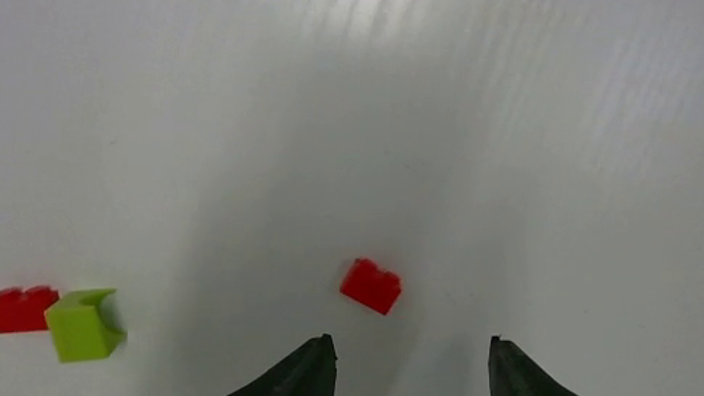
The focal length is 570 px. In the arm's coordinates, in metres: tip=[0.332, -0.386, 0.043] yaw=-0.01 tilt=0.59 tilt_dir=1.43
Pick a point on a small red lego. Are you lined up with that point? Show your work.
Small red lego: at (369, 285)
Spot straight below the gripper: (404, 312)
Offset right in the image ≈ -0.011 m
Offset up in the image ≈ 0.010 m
Image right, in the arm's axes = (cos(yaw), sin(yaw)) = (cos(-0.01), sin(-0.01)) = (1.000, -0.010)
Image up, in the arm's axes = (-sin(yaw), cos(yaw)) = (0.010, 1.000)
Move = offset right × image right + offset up × image up = -0.011 × (1.000, -0.010) + 0.010 × (0.010, 1.000) = (-0.011, 0.010) m
Goal = tip + move = (0.332, -0.386) + (-0.011, 0.010) = (0.321, -0.376) m
Length of the move = √((-0.011)² + 0.010²) = 0.015 m
Lined up (within 0.02 m)? 0.015 < 0.02, so yes
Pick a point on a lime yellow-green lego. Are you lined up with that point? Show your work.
Lime yellow-green lego: at (83, 338)
Spot straight below the gripper: (404, 312)
Offset right in the image ≈ -0.090 m
Offset up in the image ≈ 0.001 m
Image right, in the arm's axes = (cos(yaw), sin(yaw)) = (cos(-0.01), sin(-0.01)) = (1.000, -0.010)
Image up, in the arm's axes = (-sin(yaw), cos(yaw)) = (0.010, 1.000)
Move = offset right × image right + offset up × image up = -0.090 × (1.000, -0.010) + 0.001 × (0.010, 1.000) = (-0.090, 0.002) m
Goal = tip + move = (0.332, -0.386) + (-0.090, 0.002) = (0.242, -0.384) m
Length of the move = √((-0.090)² + 0.002²) = 0.090 m
Lined up (within 0.02 m)? 0.090 ≥ 0.02, so no
